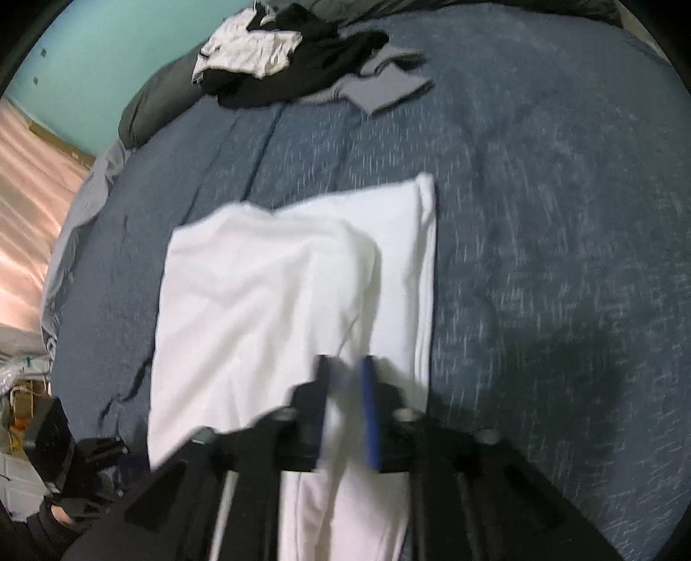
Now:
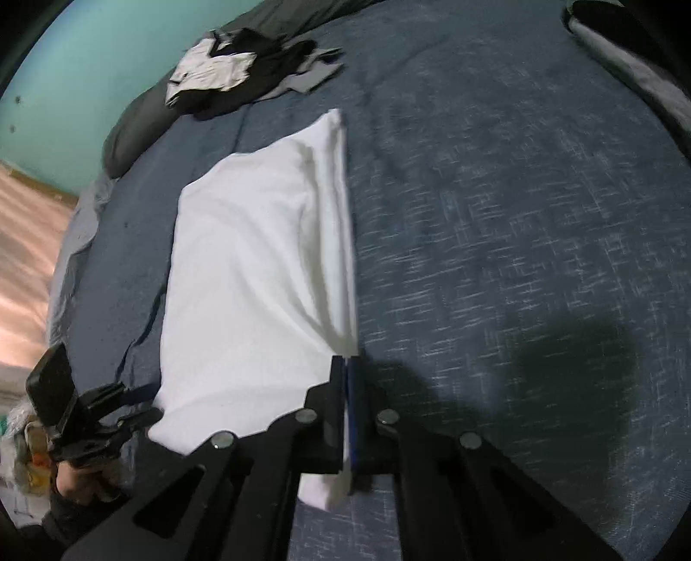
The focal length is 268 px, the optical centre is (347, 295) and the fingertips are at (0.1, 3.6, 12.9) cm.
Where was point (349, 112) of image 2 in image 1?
[444, 184]
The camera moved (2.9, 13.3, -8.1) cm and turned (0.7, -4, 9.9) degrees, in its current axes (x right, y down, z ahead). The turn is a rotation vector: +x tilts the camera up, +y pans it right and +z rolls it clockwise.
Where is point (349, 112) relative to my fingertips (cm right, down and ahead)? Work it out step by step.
Match in image 1: (444, 184)
Lens distortion: too large to triangulate
Estimated depth ≈ 23.3 cm
Right of the camera ≈ 0.2 cm
Down from the camera ≈ -19.2 cm
Offset = (right, down, depth) - fingertips = (0.2, -19.2, 23.3) - (0.1, 3.6, 12.9) = (0.1, -22.8, 10.4) cm
Between the fingers? no
